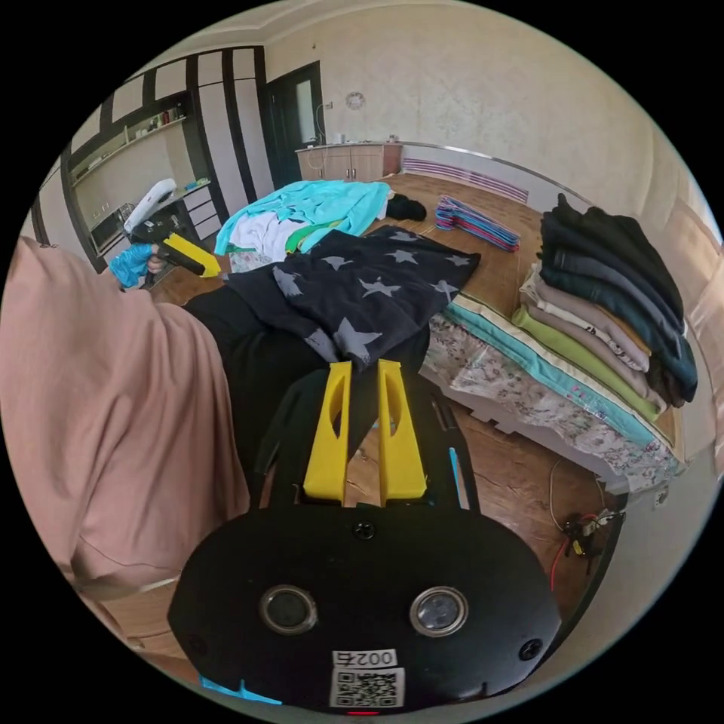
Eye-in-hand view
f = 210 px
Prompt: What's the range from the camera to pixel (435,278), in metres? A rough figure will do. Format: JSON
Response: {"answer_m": 0.48}

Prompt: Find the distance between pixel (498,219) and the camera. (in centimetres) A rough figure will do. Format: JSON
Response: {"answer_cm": 97}

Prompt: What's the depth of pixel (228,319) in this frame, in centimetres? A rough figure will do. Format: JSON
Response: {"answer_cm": 32}

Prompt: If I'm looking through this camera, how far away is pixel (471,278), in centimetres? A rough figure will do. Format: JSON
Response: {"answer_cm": 56}

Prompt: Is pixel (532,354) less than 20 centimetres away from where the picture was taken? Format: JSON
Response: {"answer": false}

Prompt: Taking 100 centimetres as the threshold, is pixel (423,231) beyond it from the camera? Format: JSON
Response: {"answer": false}

